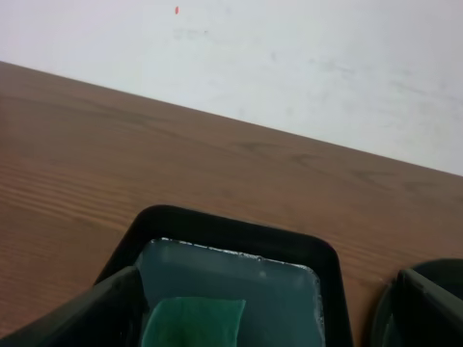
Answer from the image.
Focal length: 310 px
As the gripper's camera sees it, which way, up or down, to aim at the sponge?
down
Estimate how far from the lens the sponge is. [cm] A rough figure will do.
22 cm
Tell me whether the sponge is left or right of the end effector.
left
